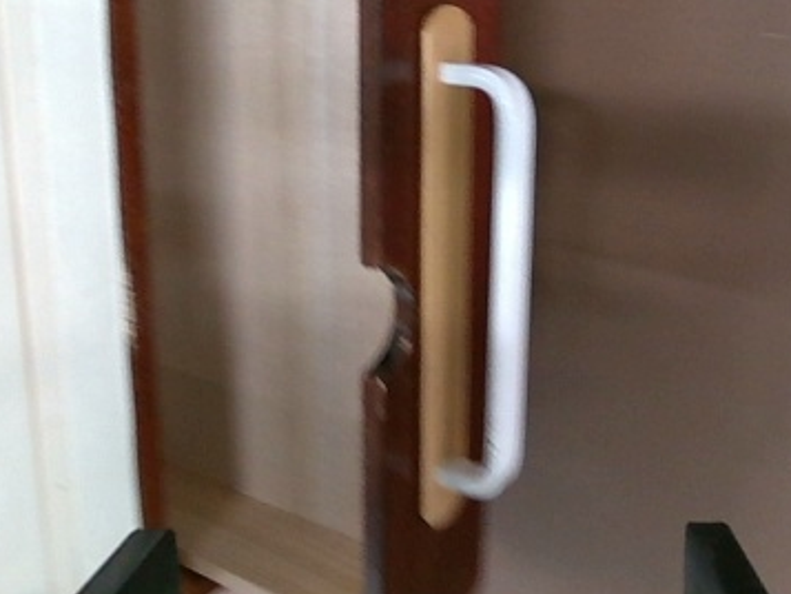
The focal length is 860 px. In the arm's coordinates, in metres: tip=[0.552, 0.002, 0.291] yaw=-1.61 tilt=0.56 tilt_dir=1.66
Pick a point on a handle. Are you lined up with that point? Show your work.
Handle: pixel (515, 116)
Spot straight below the gripper: (787, 210)
Error right in the image ≈ -0.062 m
Error up in the image ≈ 0.055 m
Image right, in the arm's axes = (cos(yaw), sin(yaw)) = (cos(-1.61), sin(-1.61)) = (-0.039, -0.999)
Image up, in the arm's axes = (-sin(yaw), cos(yaw)) = (0.999, -0.039)
Move = error right × image right + error up × image up = -0.062 × (-0.039, -0.999) + 0.055 × (0.999, -0.039) = (0.057, 0.060) m
Goal = tip + move = (0.552, 0.002) + (0.057, 0.060) = (0.609, 0.062) m
Distance to move = √(0.057² + 0.060²) = 0.083 m
Lined up (within 0.02 m)? 0.083 ≥ 0.02, so no
